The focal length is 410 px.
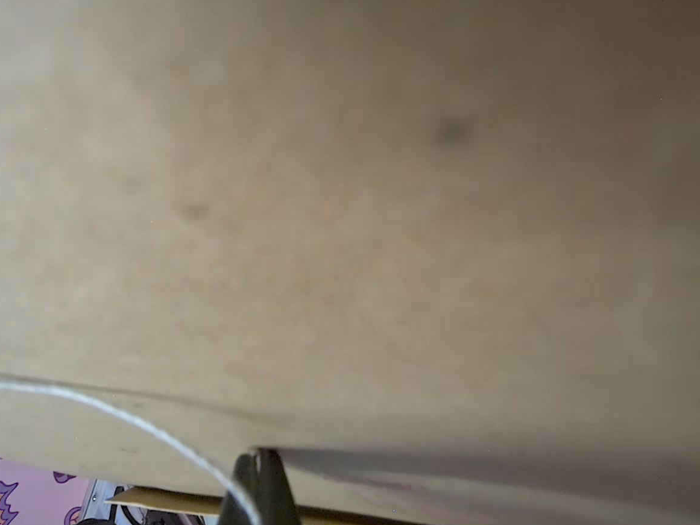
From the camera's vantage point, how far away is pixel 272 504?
0.076m

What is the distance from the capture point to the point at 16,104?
2.8 centimetres

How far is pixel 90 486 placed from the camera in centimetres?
63.6

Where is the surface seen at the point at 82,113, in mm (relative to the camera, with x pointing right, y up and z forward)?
(-22, 12, 30)

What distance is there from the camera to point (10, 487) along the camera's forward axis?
1.796ft

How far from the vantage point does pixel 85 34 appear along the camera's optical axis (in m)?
0.026

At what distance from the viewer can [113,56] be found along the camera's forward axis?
0.028 metres

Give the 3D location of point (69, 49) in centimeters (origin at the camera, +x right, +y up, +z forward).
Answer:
(-2.2, 1.5, 2.7)

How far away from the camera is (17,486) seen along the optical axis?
0.555 metres

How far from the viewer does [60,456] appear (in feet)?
0.488

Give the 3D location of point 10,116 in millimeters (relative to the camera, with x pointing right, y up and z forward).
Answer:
(-29, 12, 29)

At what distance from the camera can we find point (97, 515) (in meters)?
0.592
